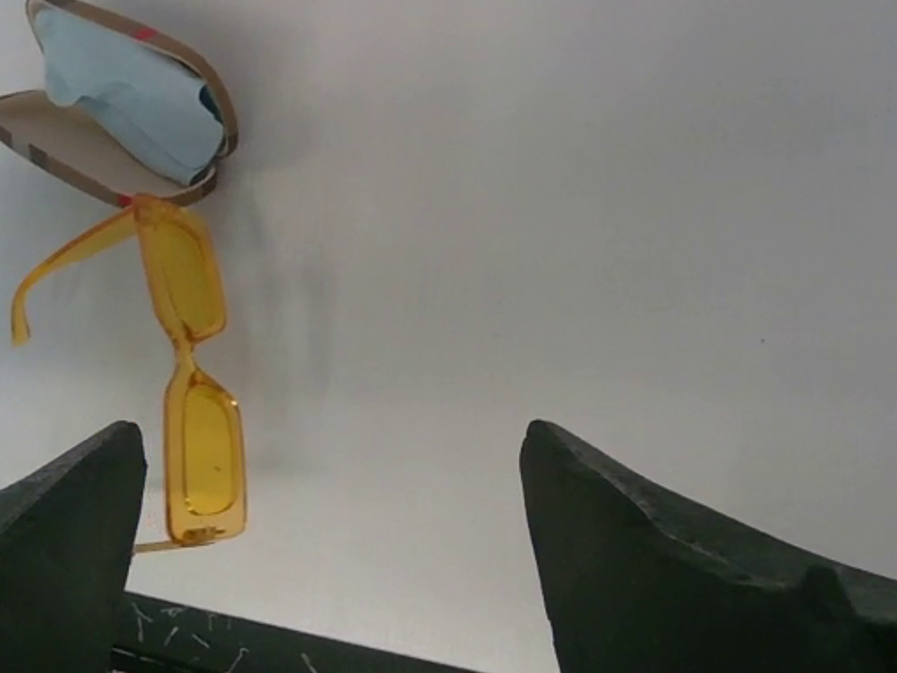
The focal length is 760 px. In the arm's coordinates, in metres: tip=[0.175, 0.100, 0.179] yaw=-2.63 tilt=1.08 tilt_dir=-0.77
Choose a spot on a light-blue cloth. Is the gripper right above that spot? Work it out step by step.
Light-blue cloth: at (133, 89)
Where the gripper would land: (538, 432)
Offset right in the picture ≈ -0.205 m
Offset up in the picture ≈ 0.184 m
Picture right, in the arm's axes = (cos(yaw), sin(yaw)) = (cos(-2.63), sin(-2.63)) = (-0.872, -0.490)
Picture up, in the arm's axes = (-sin(yaw), cos(yaw)) = (0.490, -0.872)
Move = offset right × picture right + offset up × picture up = -0.205 × (-0.872, -0.490) + 0.184 × (0.490, -0.872) = (0.269, -0.060) m
Goal = tip + move = (0.175, 0.100) + (0.269, -0.060) = (0.444, 0.040) m
Length of the move = √(0.269² + (-0.060)²) = 0.276 m
Lined up (within 0.02 m)? 0.276 ≥ 0.02, so no
